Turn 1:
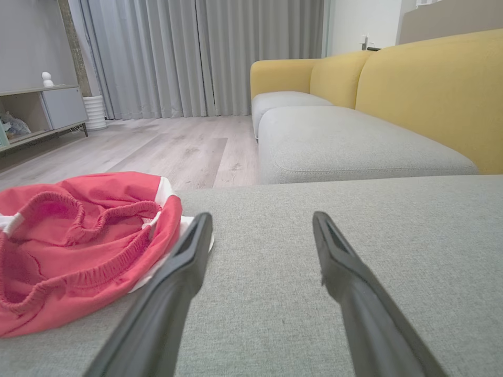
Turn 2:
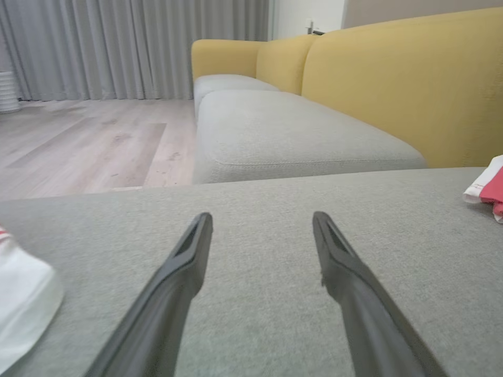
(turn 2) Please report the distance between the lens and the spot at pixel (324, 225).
Its depth is about 0.09 meters.
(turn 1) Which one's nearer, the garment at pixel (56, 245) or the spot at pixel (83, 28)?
That's the garment at pixel (56, 245).
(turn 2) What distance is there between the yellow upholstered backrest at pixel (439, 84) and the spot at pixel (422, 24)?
Looks like 0.23 meters.
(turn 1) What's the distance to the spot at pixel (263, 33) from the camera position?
Maybe 3.32 meters.
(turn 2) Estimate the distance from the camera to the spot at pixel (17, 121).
It's 2.15 meters away.
